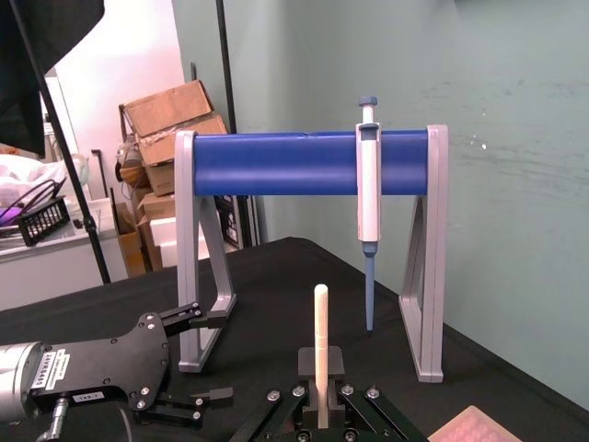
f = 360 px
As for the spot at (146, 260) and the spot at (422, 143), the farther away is the spot at (146, 260).
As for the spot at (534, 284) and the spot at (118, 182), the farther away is the spot at (118, 182).
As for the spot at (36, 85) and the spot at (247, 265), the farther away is the spot at (36, 85).
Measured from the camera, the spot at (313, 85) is 112.8cm away.
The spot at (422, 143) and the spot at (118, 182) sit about 244.5cm from each other.
